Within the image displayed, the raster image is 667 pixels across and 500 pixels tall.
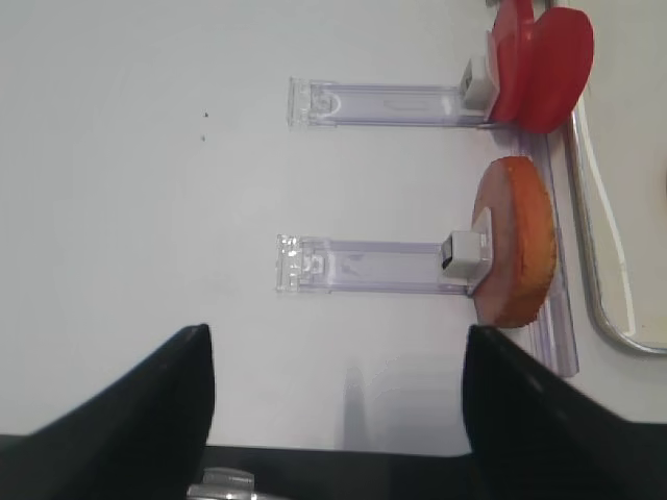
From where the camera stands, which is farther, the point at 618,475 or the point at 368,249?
the point at 368,249

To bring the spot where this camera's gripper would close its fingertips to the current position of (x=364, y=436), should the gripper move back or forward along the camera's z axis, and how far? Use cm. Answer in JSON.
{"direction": "forward", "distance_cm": 17.9}

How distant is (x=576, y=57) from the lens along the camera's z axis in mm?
302

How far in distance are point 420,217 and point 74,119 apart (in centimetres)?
26.7

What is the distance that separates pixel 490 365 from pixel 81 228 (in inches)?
12.83

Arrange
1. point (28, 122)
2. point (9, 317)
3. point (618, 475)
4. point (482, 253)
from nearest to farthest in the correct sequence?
point (618, 475) → point (482, 253) → point (9, 317) → point (28, 122)

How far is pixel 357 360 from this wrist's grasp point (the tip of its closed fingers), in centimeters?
20.3

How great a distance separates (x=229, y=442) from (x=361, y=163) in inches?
7.93

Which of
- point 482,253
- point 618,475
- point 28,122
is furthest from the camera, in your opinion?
point 28,122

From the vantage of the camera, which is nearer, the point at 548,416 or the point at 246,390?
the point at 548,416

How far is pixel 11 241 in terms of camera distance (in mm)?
351

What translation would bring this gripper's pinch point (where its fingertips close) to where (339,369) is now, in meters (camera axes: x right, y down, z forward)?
(0.002, 0.060, 0.194)

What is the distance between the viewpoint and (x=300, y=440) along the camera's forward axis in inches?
11.82

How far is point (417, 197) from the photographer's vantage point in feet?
1.170

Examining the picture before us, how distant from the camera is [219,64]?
402mm

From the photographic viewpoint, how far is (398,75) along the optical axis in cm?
39.4

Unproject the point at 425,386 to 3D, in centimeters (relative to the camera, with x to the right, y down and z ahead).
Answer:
(5.5, 9.7, 31.0)

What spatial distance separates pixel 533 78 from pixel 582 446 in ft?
0.963

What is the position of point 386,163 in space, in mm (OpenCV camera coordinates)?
(37, -46, 367)

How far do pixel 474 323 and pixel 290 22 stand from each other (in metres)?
0.274

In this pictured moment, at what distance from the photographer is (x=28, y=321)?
0.331 meters

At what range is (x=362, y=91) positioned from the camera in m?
0.389

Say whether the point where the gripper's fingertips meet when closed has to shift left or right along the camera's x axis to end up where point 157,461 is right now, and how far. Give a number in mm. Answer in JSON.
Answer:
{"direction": "left", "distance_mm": 31}

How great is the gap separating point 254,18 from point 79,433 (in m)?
0.398

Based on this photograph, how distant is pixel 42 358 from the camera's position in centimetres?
32.2

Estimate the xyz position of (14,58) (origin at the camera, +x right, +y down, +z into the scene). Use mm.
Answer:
(-254, -133, 408)

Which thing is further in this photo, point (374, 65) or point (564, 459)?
point (374, 65)
